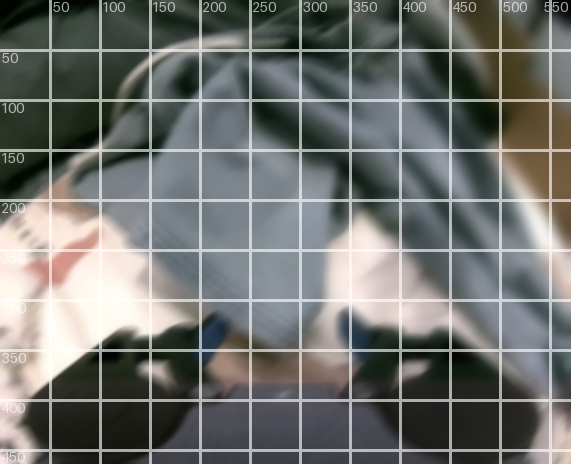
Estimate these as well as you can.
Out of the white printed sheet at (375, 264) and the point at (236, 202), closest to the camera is the point at (236, 202).
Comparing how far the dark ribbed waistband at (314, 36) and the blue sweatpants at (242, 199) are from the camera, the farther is the dark ribbed waistband.
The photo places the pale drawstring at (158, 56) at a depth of 17.5 centimeters.
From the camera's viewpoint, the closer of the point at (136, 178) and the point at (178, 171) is the point at (178, 171).
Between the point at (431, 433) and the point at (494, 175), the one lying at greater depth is the point at (494, 175).
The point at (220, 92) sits 13.9 centimeters from the camera.
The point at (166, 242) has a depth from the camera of 11.5 centimeters.
